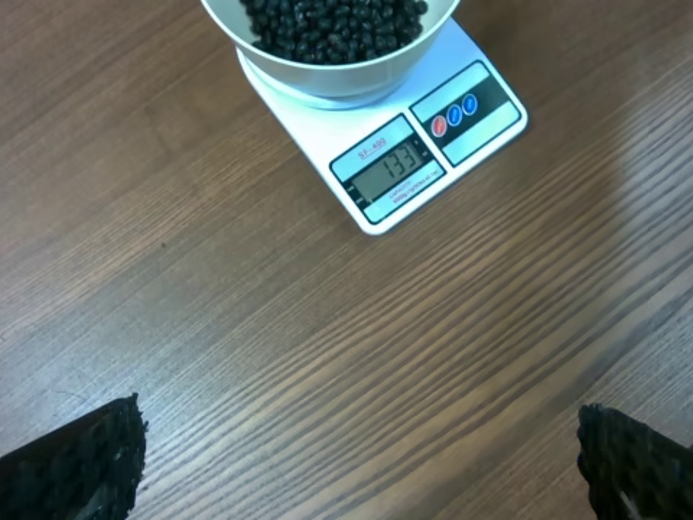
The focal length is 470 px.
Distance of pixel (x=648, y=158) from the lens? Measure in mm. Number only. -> 344
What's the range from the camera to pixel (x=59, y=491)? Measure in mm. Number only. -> 74
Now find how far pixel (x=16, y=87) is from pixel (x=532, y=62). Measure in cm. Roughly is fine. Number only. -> 41
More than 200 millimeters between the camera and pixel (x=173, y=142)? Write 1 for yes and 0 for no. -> 1
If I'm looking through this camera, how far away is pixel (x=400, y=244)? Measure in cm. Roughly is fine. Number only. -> 34
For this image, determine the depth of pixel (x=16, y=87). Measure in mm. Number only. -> 380
